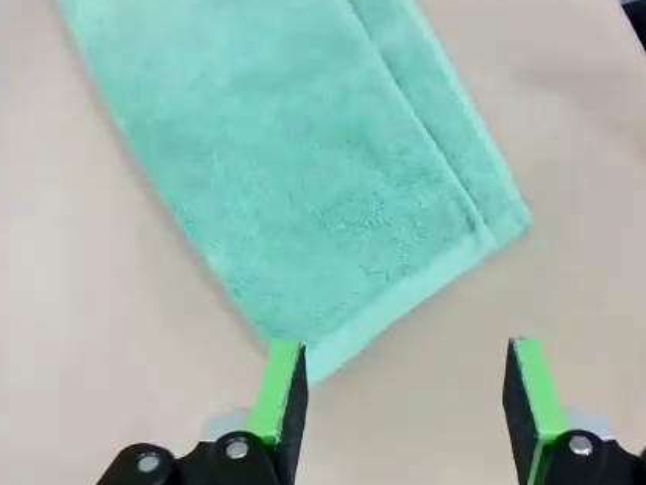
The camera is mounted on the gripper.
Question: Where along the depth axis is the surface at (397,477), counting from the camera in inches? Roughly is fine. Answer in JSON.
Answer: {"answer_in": 15}

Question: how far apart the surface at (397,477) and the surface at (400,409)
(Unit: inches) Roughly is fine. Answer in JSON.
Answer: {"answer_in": 2}

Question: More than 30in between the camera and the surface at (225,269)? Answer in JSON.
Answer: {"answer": false}

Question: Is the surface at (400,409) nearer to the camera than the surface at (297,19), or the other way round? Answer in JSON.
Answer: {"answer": "surface at (297,19)"}

